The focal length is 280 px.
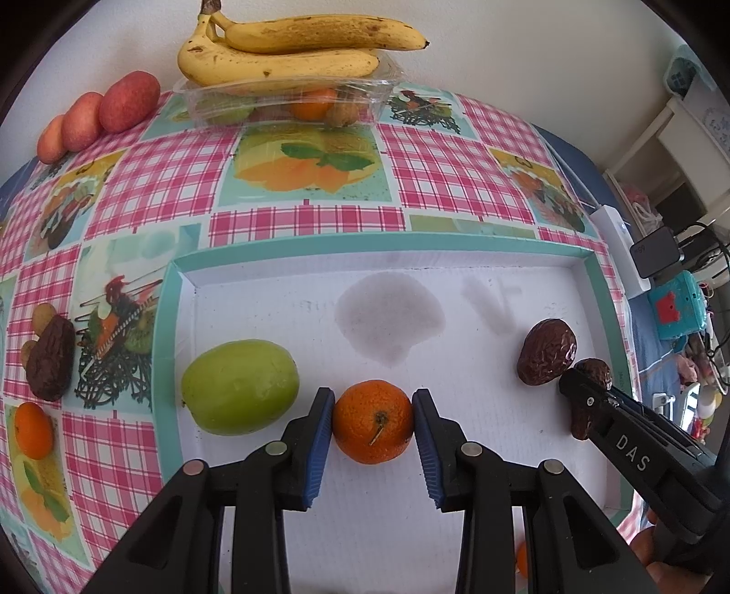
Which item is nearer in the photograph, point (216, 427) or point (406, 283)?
point (216, 427)

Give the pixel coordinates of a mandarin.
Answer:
[33, 430]

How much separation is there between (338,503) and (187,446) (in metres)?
0.08

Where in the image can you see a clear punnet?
(292, 103)

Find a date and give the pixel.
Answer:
[50,361]

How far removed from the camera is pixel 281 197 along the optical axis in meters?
0.16

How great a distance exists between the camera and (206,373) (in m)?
0.09

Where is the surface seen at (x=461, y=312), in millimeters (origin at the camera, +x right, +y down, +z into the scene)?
(54, -6, 158)

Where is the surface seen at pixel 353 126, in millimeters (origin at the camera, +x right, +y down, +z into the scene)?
(-14, -168, 200)

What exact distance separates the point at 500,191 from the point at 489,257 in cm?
8.4

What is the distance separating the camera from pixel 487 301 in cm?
16.5

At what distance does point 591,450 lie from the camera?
5.89 inches

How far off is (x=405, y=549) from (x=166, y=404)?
13.8 centimetres

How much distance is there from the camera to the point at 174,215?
14.0cm

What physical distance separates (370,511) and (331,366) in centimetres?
7.7

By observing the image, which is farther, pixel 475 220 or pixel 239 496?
pixel 475 220

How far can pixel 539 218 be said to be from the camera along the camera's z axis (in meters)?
0.20

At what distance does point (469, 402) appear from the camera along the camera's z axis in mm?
142

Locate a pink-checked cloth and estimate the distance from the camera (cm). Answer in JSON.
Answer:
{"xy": [283, 183], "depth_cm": 16.1}

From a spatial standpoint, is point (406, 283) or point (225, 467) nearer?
point (225, 467)

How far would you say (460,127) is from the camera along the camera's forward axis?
0.24 metres
